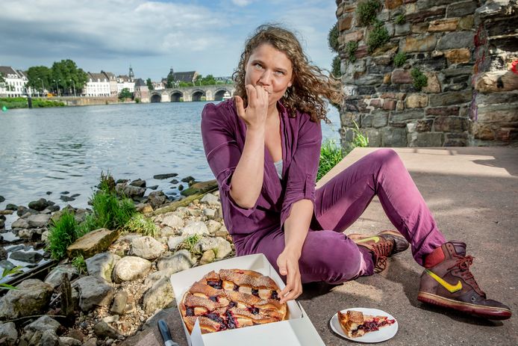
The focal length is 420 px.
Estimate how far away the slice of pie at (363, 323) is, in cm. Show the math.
Endpoints: (338, 322), (395, 322)
Physical size ≈ 21.8 cm
Size in pixels = 395 − 338 = 57 px
Depth = focal length × physical size / size in pixels = 420 × 21.8 / 57 = 160.6 cm
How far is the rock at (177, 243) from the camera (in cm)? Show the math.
Endpoints: (183, 235), (169, 250)
Physical size ≈ 20.4 cm
Size in pixels = √((183 − 169)² + (250 − 235)²) = 21 px
Depth = focal length × physical size / size in pixels = 420 × 20.4 / 21 = 408.0 cm
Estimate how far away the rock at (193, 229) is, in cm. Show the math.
Endpoints: (181, 230), (208, 229)
Physical size ≈ 30.0 cm
Size in pixels = √((208 − 181)² + (230 − 229)²) = 27 px
Depth = focal length × physical size / size in pixels = 420 × 30.0 / 27 = 466.7 cm
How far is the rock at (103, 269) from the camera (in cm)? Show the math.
Endpoints: (85, 259), (113, 269)
Physical size ≈ 28.6 cm
Size in pixels = √((113 − 85)² + (269 − 259)²) = 30 px
Depth = focal length × physical size / size in pixels = 420 × 28.6 / 30 = 400.4 cm
